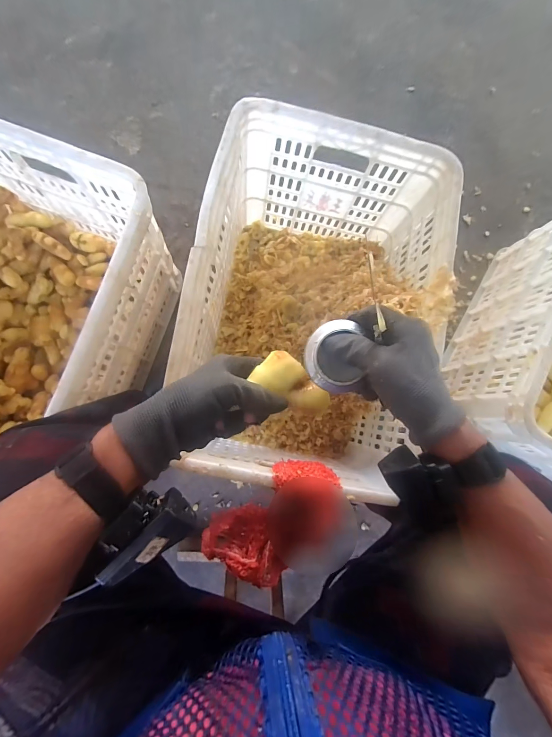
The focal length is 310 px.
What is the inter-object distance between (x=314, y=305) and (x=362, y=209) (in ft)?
0.725

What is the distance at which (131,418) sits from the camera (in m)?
0.232

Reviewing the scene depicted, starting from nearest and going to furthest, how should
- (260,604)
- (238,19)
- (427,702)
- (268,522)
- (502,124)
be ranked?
(427,702)
(268,522)
(260,604)
(238,19)
(502,124)

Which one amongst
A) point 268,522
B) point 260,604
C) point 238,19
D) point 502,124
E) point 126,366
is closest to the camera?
point 268,522

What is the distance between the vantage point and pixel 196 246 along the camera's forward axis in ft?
1.355

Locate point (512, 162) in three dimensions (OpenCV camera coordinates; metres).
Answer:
(0.664, -0.579, 0.895)

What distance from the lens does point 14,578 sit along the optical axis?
184mm

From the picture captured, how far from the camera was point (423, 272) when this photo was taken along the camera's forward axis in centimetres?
51.2

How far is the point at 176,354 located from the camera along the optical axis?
15.33 inches

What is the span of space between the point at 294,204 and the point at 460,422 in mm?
554

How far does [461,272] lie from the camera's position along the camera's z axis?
0.773m

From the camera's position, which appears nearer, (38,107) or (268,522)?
(268,522)

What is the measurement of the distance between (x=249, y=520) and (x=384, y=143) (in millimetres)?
577

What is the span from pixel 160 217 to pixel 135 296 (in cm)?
31.8

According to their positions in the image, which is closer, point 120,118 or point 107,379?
point 107,379

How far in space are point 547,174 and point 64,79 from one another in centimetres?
123.3

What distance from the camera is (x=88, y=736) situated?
0.733 feet

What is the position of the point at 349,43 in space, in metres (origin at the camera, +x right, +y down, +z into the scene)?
(0.197, -0.876, 0.858)

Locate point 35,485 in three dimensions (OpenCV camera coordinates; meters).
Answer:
(-0.167, 0.082, 0.212)

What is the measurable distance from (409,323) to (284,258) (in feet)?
1.649

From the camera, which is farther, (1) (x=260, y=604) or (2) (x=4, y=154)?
(1) (x=260, y=604)

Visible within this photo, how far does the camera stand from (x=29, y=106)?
2.336 feet

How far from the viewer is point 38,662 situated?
8.82 inches
